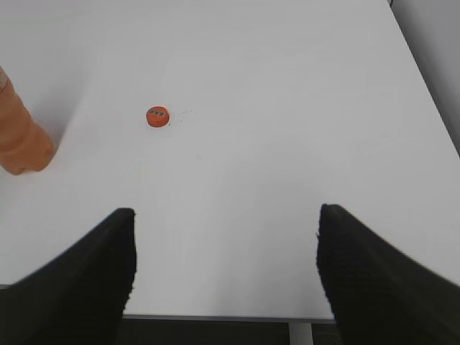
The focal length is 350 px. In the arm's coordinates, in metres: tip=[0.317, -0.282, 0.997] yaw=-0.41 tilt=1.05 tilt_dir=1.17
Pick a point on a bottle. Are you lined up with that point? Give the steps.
Bottle: at (21, 140)
Going straight down, the gripper lands: below the image
Offset right in the image ≈ -0.237 m
Offset up in the image ≈ 0.213 m
Image right, in the arm's axes = (cos(yaw), sin(yaw)) = (cos(-0.41), sin(-0.41)) = (0.917, -0.399)
Image up, in the arm's axes = (-sin(yaw), cos(yaw)) = (0.399, 0.917)
Move = offset right · image right + offset up · image up = -0.237 · (0.917, -0.399) + 0.213 · (0.399, 0.917) = (-0.132, 0.290) m
Goal = tip + move = (0.317, -0.282) + (-0.132, 0.290) = (0.185, 0.008) m
Length of the move = √((-0.132)² + 0.290²) = 0.319 m
Lined up (within 0.02 m)? 0.319 ≥ 0.02, so no
